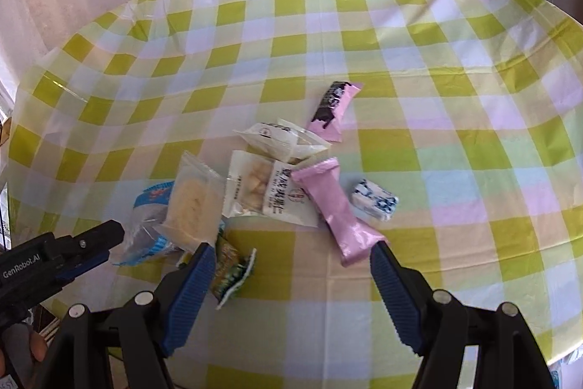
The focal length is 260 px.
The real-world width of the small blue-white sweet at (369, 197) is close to 24 mm.
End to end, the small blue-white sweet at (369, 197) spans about 36 mm.
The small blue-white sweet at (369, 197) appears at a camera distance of 193 mm.
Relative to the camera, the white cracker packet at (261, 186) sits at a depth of 208 mm.
